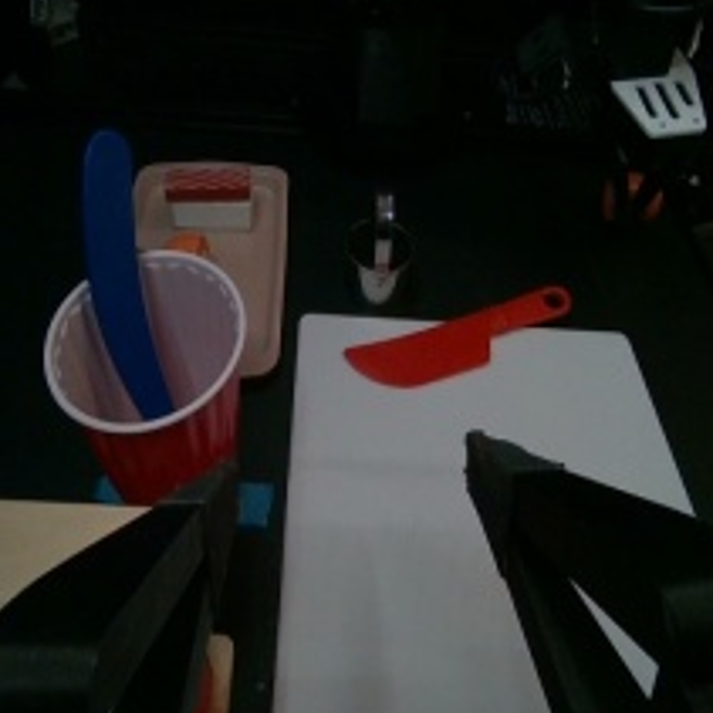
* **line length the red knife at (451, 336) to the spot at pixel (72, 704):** 39.4 centimeters
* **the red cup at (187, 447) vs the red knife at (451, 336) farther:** the red knife
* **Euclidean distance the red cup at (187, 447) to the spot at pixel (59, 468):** 18.8 centimeters
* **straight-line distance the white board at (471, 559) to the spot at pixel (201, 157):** 41.8 centimeters
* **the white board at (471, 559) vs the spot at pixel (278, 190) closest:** the white board at (471, 559)
